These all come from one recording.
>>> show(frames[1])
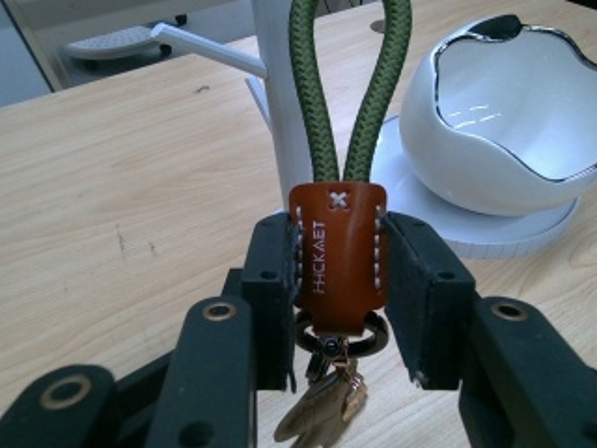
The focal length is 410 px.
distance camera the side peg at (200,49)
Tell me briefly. Looks like 16.4 centimetres.
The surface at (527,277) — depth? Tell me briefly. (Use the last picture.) Looks like 26.4 centimetres.
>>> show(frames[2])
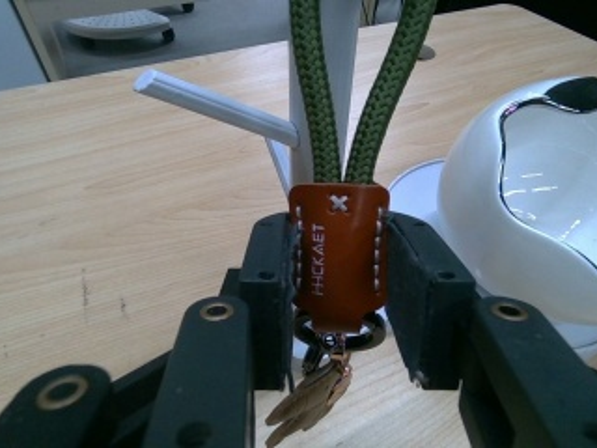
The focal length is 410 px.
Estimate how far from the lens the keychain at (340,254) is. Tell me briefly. 9.8 centimetres or so.
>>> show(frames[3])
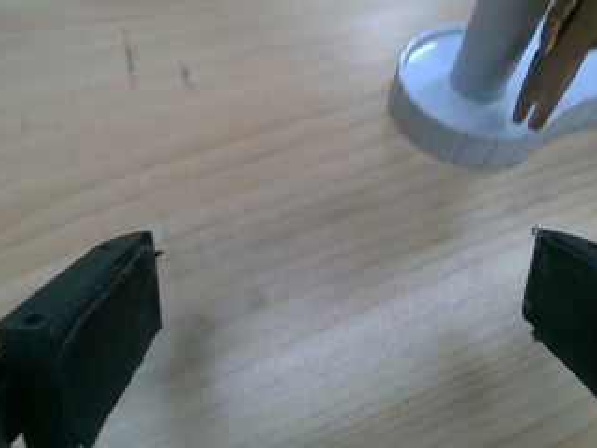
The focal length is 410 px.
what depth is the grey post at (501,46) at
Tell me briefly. 12.3 centimetres.
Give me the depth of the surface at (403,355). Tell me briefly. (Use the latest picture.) Its depth is about 10.9 centimetres.
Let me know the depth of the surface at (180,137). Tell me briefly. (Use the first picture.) Depth: 39.0 centimetres.
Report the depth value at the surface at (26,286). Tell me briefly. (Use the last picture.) It's about 11.8 centimetres away.
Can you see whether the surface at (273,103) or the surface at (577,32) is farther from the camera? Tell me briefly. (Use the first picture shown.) The surface at (577,32) is deeper.
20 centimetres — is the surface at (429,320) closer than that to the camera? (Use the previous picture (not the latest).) yes
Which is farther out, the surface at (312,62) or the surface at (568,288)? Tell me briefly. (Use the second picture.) Looks like the surface at (568,288).
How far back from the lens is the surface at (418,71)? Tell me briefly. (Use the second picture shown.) About 45.3 centimetres from the camera.
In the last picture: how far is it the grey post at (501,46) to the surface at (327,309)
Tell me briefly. I'd say 9.6 centimetres.
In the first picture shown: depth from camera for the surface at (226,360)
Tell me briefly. I'd say 6.0 centimetres.
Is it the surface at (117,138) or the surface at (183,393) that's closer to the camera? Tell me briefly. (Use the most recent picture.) The surface at (183,393), by the look of it.
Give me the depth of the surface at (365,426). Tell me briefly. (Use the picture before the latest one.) I'd say 20.0 centimetres.
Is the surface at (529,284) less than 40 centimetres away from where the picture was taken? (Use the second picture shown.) yes
